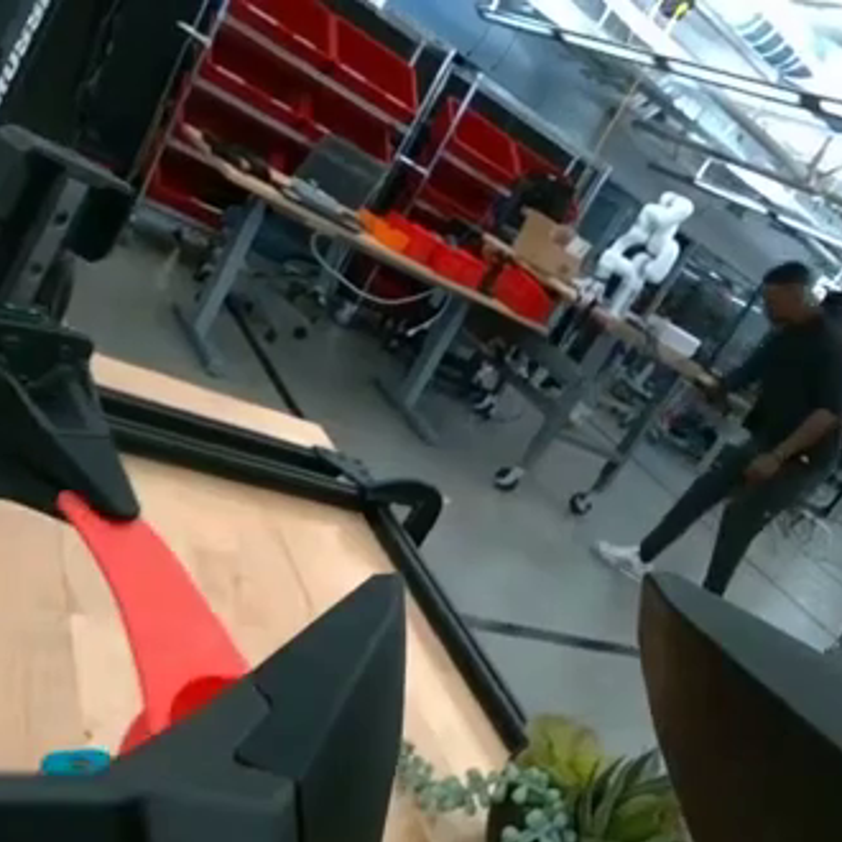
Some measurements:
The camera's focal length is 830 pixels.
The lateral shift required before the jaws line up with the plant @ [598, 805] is 7 centimeters to the right.
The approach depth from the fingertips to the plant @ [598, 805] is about 24 centimeters.
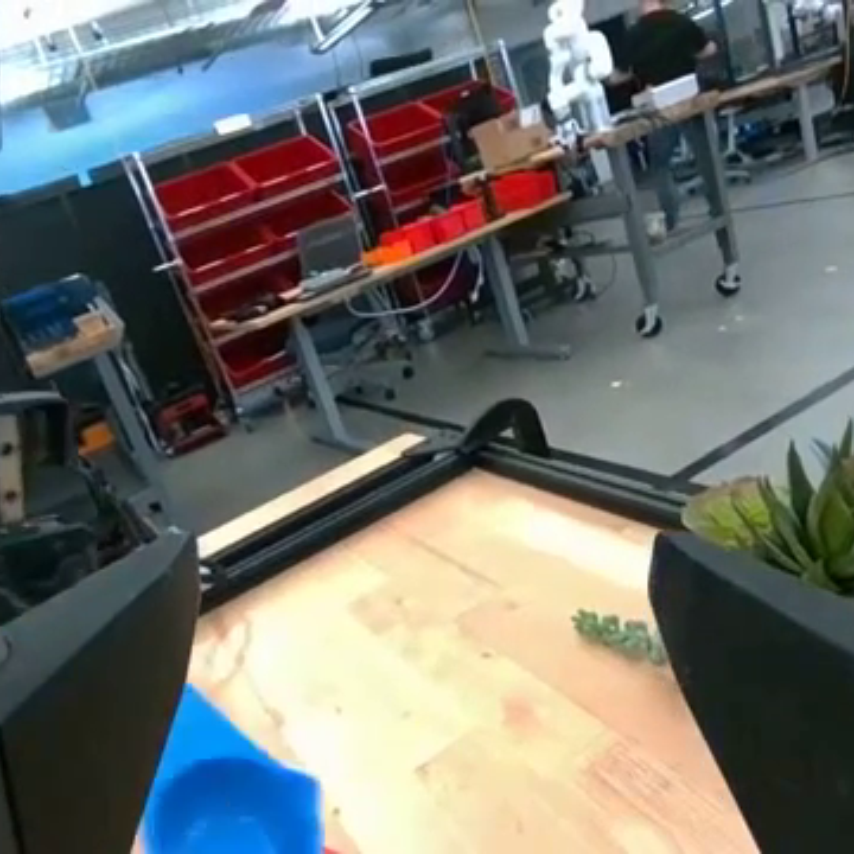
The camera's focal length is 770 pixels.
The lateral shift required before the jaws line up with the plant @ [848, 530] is 20 centimeters to the right.
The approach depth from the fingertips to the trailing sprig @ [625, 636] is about 27 centimeters.
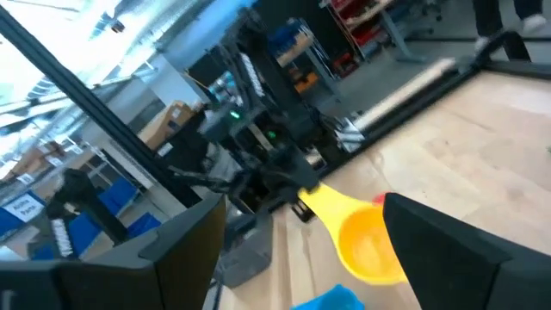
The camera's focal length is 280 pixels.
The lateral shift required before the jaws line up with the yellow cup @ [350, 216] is 6 centimeters to the right.
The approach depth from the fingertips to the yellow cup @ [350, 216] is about 13 centimeters.
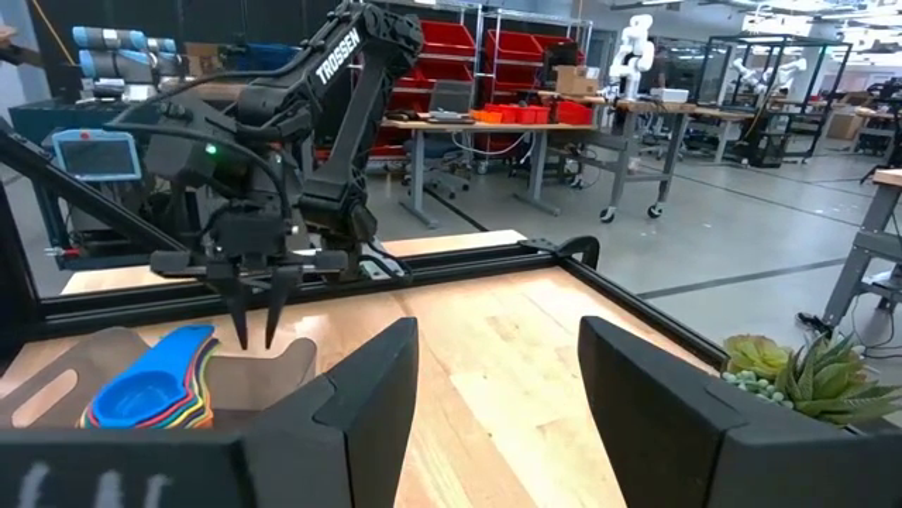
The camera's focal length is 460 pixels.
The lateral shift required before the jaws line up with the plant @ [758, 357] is 27 centimeters to the right.
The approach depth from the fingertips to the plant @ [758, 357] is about 26 centimeters.
